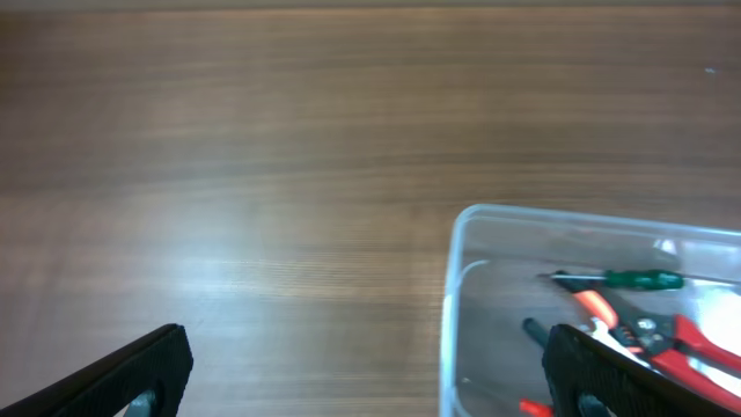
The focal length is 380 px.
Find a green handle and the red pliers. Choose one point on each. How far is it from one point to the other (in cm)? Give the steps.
Green handle: at (644, 279), depth ≈ 34.2 cm
Red pliers: at (660, 336), depth ≈ 32.7 cm
Gap across the image ≈ 4.7 cm
Depth gap = 34.2 − 32.7 = 1.5 cm
Total distance = √(gap across the image² + depth gap²) = √(4.7² + 1.5²) = 4.9 cm
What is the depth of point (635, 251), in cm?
33.0
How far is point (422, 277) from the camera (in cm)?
36.6
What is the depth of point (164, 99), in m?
0.46
